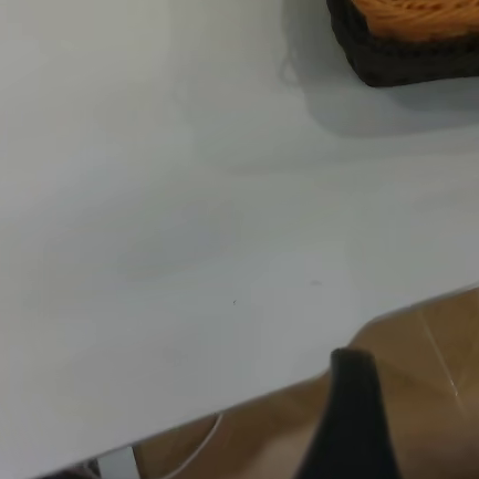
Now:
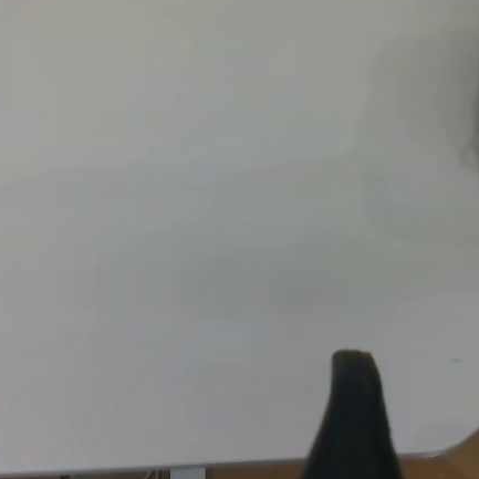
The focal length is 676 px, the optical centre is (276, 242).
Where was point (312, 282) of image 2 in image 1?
[161, 242]
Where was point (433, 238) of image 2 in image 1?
[270, 167]
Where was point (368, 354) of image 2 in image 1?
[233, 299]
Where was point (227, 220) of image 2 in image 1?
[55, 199]
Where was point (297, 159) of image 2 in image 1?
[113, 116]
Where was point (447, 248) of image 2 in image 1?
[286, 174]
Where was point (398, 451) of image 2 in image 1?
[281, 384]
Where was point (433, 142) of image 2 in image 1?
[249, 66]
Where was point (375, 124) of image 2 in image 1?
[187, 60]
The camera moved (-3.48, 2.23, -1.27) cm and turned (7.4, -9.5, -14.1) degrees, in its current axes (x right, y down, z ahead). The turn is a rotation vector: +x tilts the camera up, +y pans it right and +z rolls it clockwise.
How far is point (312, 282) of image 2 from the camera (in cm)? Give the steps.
In image 1: (161, 242)
Lens distortion: small
Without the rotation = (161, 242) rotated by (-7.4, 9.5, 14.1) degrees = (266, 314)
Disparity in x = 266 − 312 = -46 px
Pixels from centre = 266 − 276 = -10 px
Depth = (focal length × move right − pixels from centre × move ahead) ÷ disparity = (676 × (-3.48) − (-10) × (-1.27)) ÷ (-46) = (-2352.48 − 12.7) ÷ (-46) = -2365.18 ÷ (-46) = 51.4 cm
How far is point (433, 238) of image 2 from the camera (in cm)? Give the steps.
In image 1: (270, 167)
Lens distortion: small
Without the rotation = (270, 167) rotated by (-7.4, 9.5, 14.1) degrees = (390, 268)
Disparity in x = 390 − 433 = -43 px
Pixels from centre = 390 − 276 = 114 px
Depth = (focal length × move right − pixels from centre × move ahead) ÷ disparity = (676 × (-3.48) − 114 × (-1.27)) ÷ (-43) = (-2352.48 − (-144.78)) ÷ (-43) = -2207.7 ÷ (-43) = 51.3 cm
